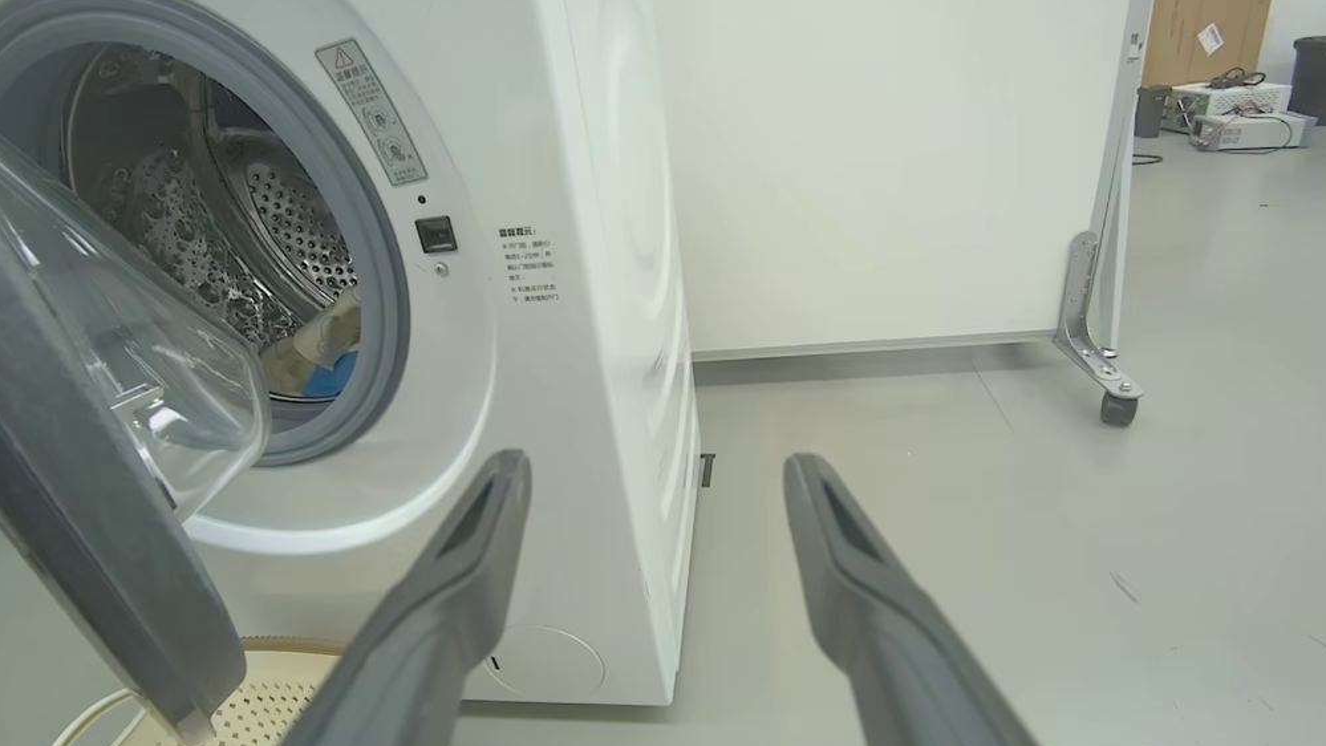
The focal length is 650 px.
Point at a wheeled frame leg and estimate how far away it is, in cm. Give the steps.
Position in the image: (1071, 340)
Edge pixels: (1068, 263), (1115, 425)
Apparent size = sqrt((1115 - 1068)**2 + (425 - 263)**2) = 169 px
True size ~ 24.7 cm
Depth = focal length * true size / apparent size = 650 * 24.7 / 169 = 95.0 cm
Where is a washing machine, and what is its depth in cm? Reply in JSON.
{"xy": [345, 114], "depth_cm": 36.7}
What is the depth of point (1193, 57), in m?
2.52
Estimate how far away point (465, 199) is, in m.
0.37
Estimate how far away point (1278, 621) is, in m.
0.61
